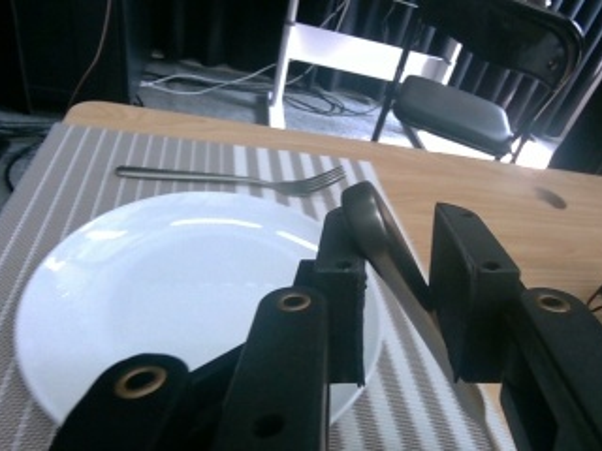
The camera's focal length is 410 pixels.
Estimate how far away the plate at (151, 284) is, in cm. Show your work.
Real span ≈ 19.4 cm
Edge pixels: (16, 344), (316, 224)
Apparent span = √((316 - 16)² + (344 - 224)²) = 323 px
Depth = focal length · real span / apparent span = 410 · 19.4 / 323 = 24.6 cm
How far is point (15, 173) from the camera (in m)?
1.102
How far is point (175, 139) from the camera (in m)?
0.395
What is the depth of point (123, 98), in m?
1.348
